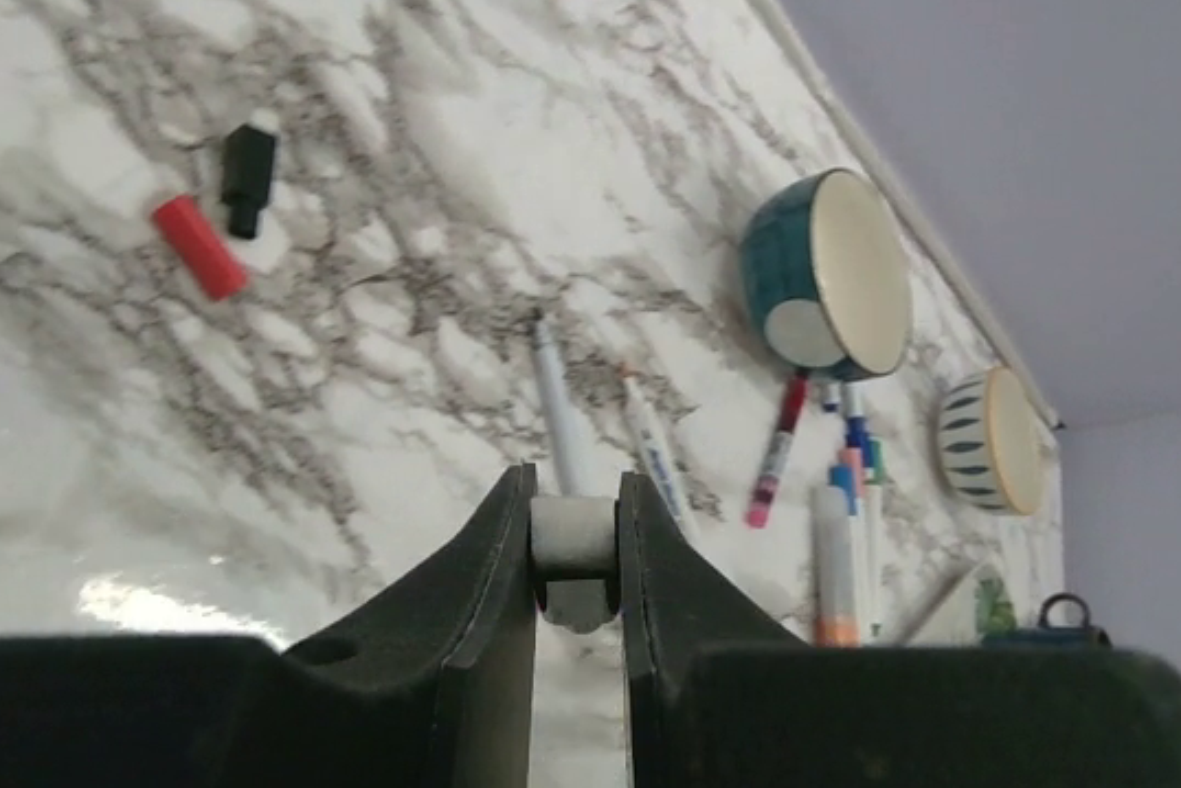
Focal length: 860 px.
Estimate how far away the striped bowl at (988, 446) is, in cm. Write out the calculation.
Real size ≈ 9.9 cm
Opposite edges: (974, 375), (1000, 511)
Size in the image = √((1000 − 974)² + (511 − 375)²) = 138 px
Distance = focal length × real size ÷ size in the image = 860 × 9.9 ÷ 138 = 61.7 cm
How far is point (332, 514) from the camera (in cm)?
27.2
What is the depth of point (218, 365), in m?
0.252
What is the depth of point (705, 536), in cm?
41.7
